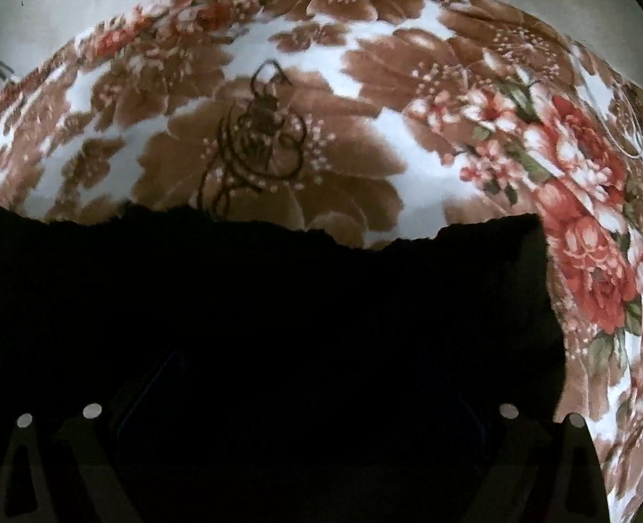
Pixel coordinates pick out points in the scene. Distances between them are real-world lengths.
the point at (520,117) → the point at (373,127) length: 0.166 meters
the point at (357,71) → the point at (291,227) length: 0.169 meters
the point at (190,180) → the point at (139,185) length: 0.050 meters
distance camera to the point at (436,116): 0.207 meters
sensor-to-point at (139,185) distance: 0.191 meters
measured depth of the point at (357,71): 0.220 meters
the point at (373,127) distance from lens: 0.206 meters
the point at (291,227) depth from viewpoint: 0.175 meters
